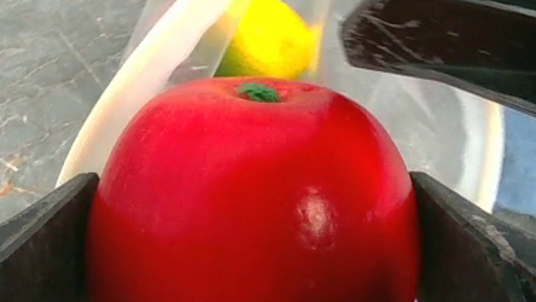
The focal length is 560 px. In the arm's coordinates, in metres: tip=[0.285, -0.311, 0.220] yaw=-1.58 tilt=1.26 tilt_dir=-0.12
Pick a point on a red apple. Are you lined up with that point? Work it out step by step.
Red apple: pixel (253, 230)
Where the gripper would land if lowered straight down: (252, 186)
Error right in the picture ≈ -0.015 m
Error up in the picture ≈ -0.019 m
Picture right, in the arm's axes = (cos(yaw), sin(yaw)) = (cos(-1.58), sin(-1.58)) = (-0.009, -1.000)
Picture up, in the arm's axes = (-sin(yaw), cos(yaw)) = (1.000, -0.009)
Move = error right × picture right + error up × picture up = -0.015 × (-0.009, -1.000) + (-0.019) × (1.000, -0.009) = (-0.019, 0.015) m
Goal = tip + move = (0.285, -0.311) + (-0.019, 0.015) = (0.266, -0.296) m
Length of the move = √((-0.019)² + 0.015²) = 0.024 m
Lined up (within 0.02 m)? 0.024 ≥ 0.02, so no
